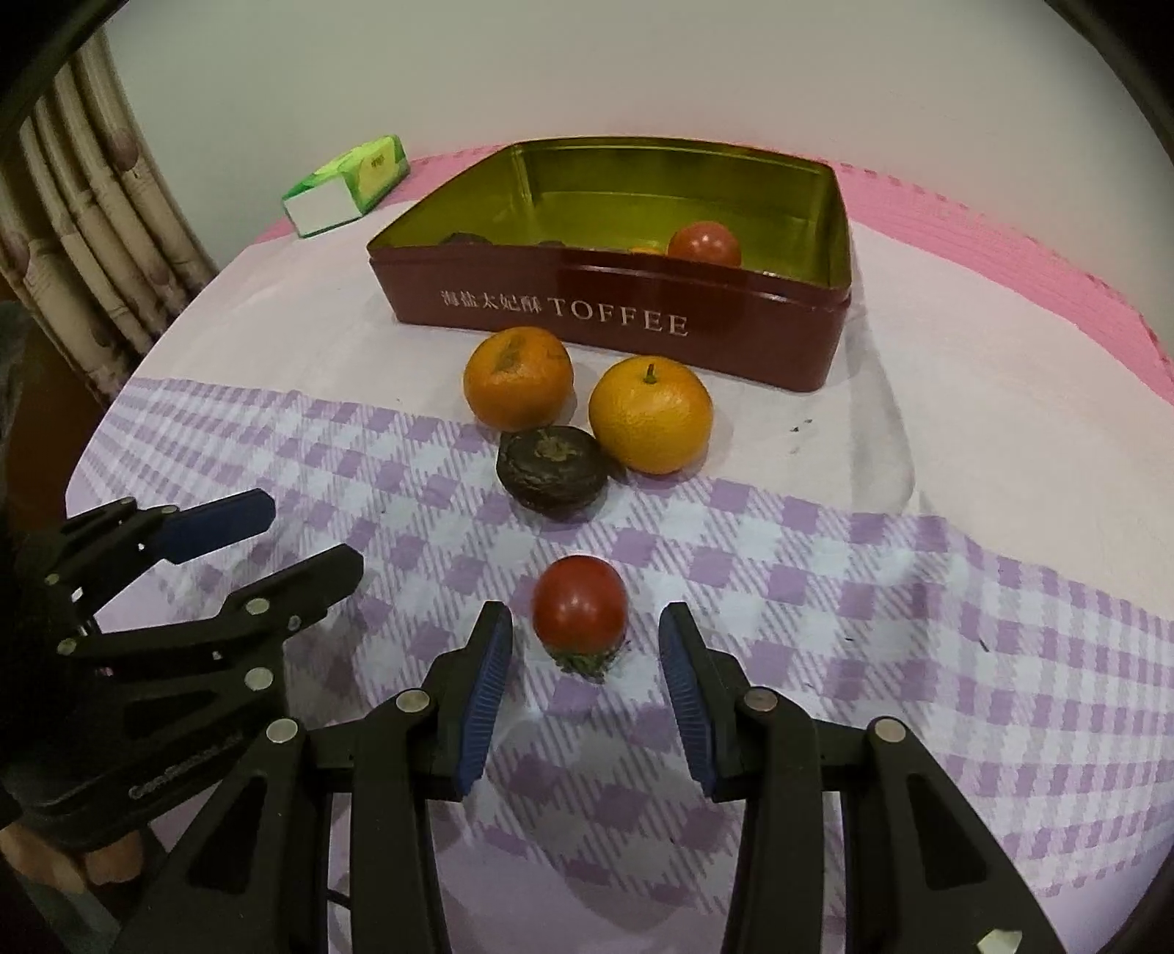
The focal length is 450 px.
Q: I need the tomato at [580, 604] at the checked cloth at [844, 588]. Do I move it left or right in the picture?
A: right
Q: Considering only width, is the tomato at [580, 604] narrow enough to pass between fingers opened to 0.04 metres? Write 1 for yes and 0 for no.
A: 1
